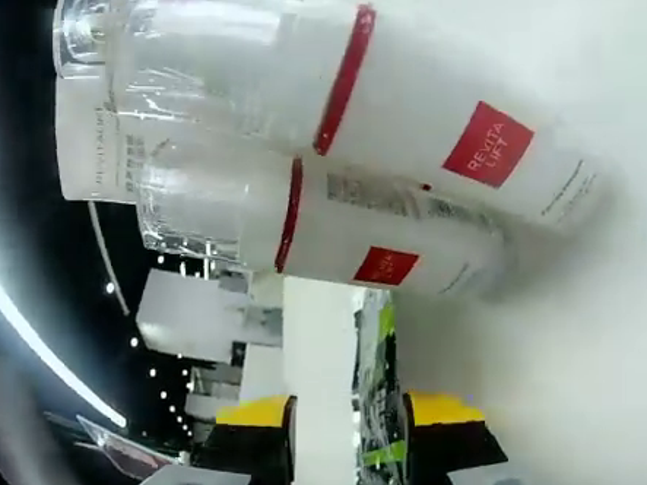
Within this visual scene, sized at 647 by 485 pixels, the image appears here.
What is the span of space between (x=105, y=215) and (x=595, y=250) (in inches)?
176.85

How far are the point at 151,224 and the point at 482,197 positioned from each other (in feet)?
0.29

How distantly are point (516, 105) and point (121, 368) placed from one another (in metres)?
5.26

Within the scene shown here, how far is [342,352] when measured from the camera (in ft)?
0.89

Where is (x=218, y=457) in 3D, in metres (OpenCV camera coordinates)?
(-0.030, 0.057, 0.065)

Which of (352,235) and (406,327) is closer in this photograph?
(352,235)

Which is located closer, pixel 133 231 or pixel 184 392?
pixel 133 231

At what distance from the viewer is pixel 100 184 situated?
0.10m

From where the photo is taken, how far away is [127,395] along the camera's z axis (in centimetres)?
377.3

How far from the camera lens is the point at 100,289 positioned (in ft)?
10.90

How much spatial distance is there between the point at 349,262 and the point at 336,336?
0.23 meters

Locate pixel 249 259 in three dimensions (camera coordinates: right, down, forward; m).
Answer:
(-0.021, 0.005, 0.084)

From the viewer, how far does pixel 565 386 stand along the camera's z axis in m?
0.07

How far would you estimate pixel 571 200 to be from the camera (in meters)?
0.06

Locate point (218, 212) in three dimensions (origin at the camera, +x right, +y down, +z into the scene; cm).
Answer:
(-2.8, -0.8, 7.8)

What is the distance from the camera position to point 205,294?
457.5 cm

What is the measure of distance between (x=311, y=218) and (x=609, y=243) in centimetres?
9.0

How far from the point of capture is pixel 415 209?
8.5cm

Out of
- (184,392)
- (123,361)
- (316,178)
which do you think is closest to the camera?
(316,178)

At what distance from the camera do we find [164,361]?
15.595 ft

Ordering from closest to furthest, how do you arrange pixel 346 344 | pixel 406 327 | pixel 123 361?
pixel 406 327 → pixel 346 344 → pixel 123 361

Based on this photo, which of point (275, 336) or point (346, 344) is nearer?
point (346, 344)

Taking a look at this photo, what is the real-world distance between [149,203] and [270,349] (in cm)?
213.3
